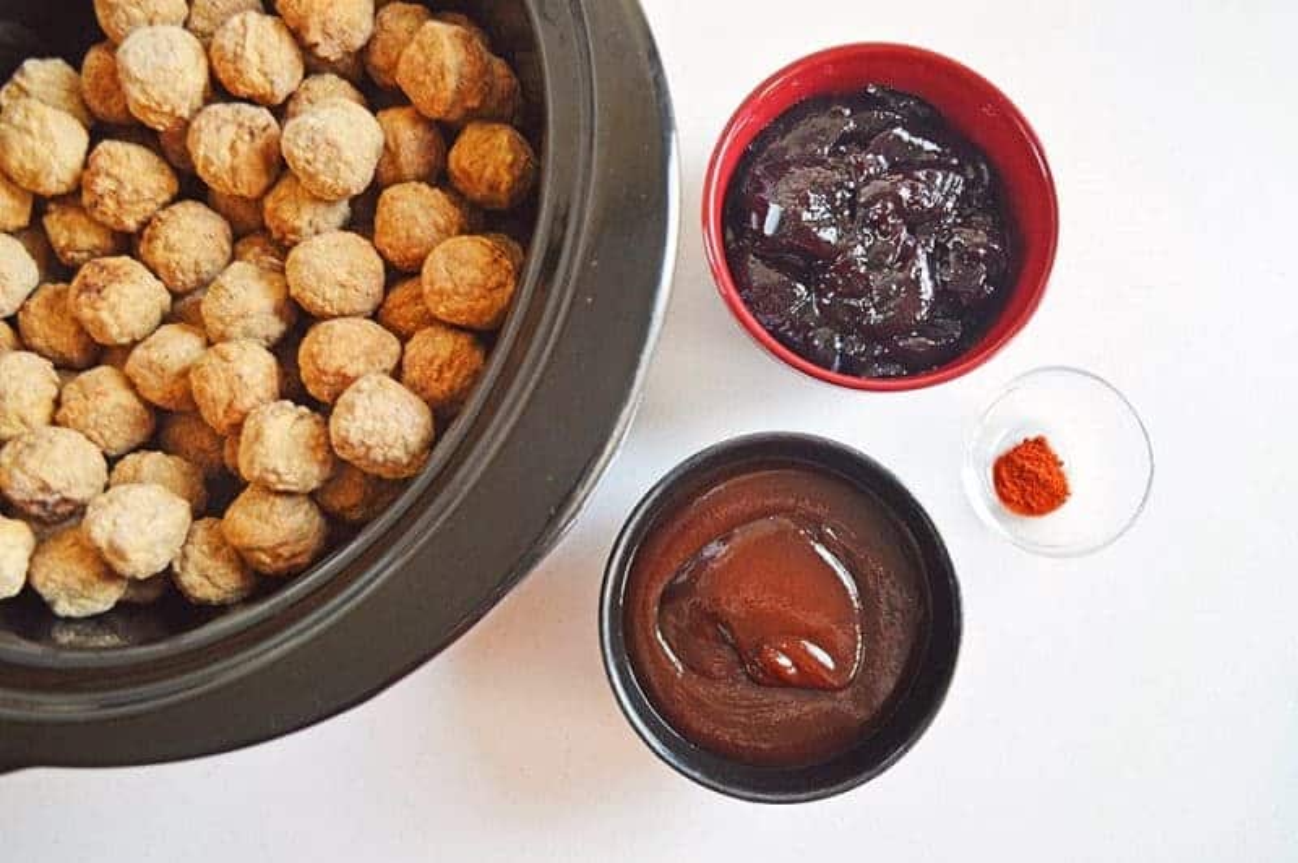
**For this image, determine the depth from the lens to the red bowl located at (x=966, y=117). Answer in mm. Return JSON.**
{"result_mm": 594}

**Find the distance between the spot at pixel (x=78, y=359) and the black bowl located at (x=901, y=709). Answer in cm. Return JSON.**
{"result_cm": 28.3}

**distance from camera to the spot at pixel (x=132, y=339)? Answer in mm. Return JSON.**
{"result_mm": 557}

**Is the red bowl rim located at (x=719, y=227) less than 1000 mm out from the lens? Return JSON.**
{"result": true}

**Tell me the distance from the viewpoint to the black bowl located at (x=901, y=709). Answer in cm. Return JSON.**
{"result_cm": 58.5}

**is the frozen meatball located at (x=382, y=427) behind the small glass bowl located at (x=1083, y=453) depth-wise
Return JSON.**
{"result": false}

